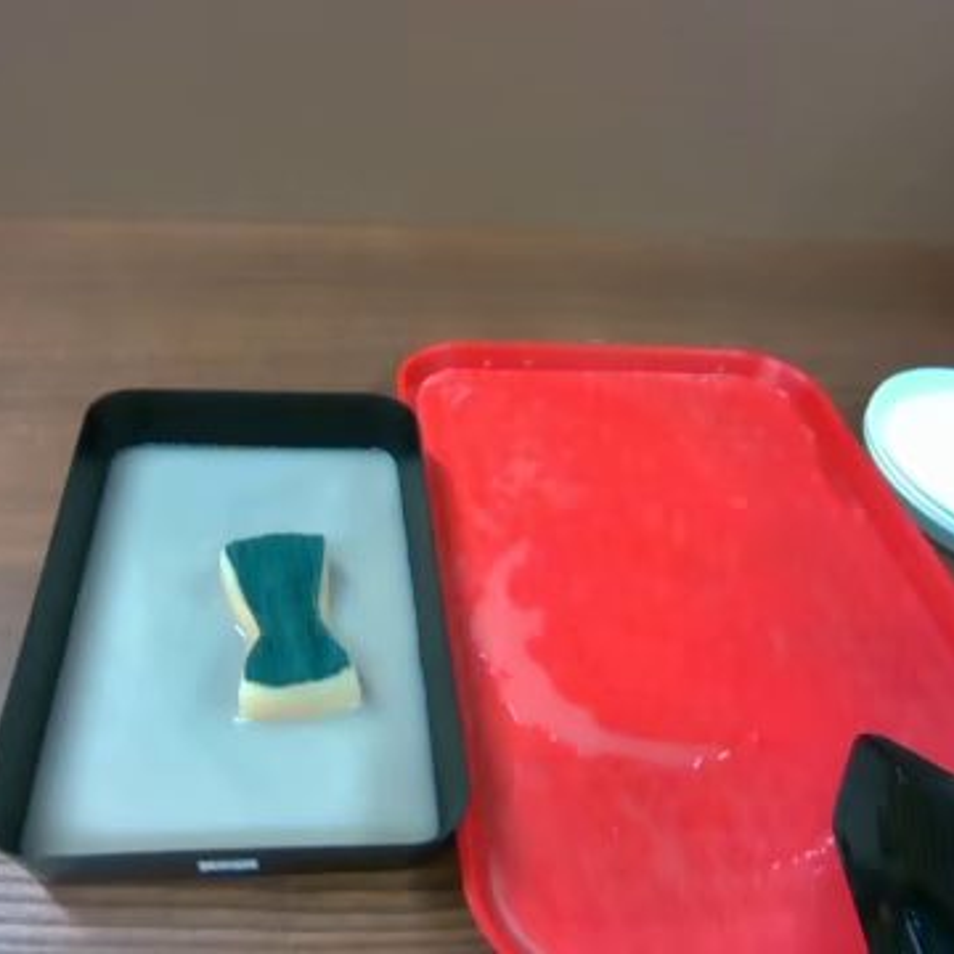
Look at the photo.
> Measure how far the red rectangular plastic tray at (x=711, y=613) is from the gripper's fingertips.
[A] 400 mm [B] 185 mm
A
> Tell the distance of the fingers tips to the sponge at (x=298, y=674).
[A] 301 mm [B] 30 mm [C] 65 mm [D] 140 mm
A
